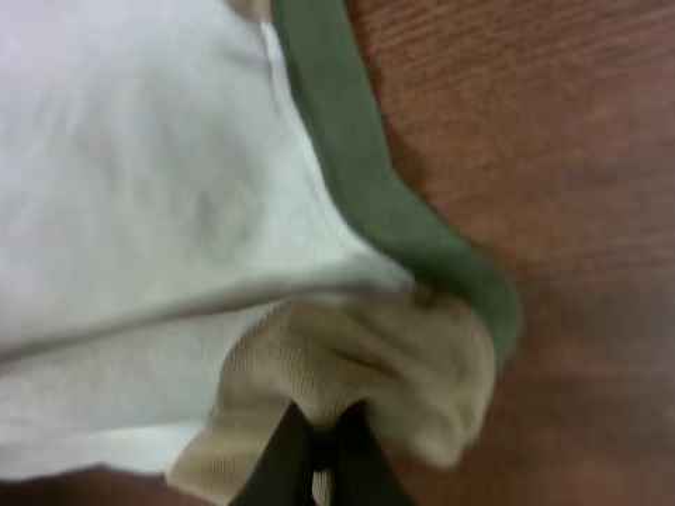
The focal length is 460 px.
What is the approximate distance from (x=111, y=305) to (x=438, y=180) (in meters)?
0.093

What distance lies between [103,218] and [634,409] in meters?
0.143

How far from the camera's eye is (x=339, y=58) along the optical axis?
0.101 meters

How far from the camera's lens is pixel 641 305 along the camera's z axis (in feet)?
0.348

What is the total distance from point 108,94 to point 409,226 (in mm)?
79

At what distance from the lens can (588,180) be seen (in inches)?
3.98

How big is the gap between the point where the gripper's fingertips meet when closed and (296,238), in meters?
0.042

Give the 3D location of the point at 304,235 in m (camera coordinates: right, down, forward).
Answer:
(-0.008, -0.004, 0.111)

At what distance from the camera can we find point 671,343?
107 millimetres

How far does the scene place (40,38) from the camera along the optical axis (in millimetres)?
110

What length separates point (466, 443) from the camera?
125 millimetres

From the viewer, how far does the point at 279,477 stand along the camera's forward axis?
0.200 feet

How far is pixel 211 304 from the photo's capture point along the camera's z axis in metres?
0.118

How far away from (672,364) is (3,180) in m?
0.177

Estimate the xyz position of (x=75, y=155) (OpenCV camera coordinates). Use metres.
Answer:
(-0.067, -0.025, 0.115)

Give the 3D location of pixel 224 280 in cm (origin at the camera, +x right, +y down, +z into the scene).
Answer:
(-2.8, 0.7, 11.5)

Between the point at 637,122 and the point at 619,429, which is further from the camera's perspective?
the point at 619,429

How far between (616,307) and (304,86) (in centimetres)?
8.9

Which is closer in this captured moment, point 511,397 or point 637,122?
point 637,122

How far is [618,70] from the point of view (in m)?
0.094

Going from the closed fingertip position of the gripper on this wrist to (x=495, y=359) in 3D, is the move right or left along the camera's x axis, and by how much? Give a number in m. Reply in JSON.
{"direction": "right", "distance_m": 0.041}

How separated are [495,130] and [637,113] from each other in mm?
28

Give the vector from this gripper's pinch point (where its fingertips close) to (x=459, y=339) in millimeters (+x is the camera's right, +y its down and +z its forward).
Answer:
(30, -14, 11)

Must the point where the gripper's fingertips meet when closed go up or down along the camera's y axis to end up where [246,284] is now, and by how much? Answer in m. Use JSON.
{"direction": "up", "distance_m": 0.027}
